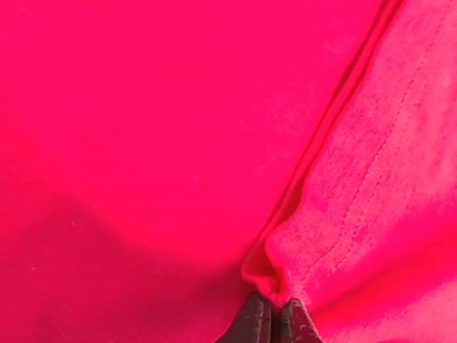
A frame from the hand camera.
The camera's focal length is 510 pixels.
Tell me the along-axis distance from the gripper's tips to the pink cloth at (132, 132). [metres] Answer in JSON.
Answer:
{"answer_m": 0.025}
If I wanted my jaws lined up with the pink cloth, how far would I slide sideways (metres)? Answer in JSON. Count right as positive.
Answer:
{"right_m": -0.038}
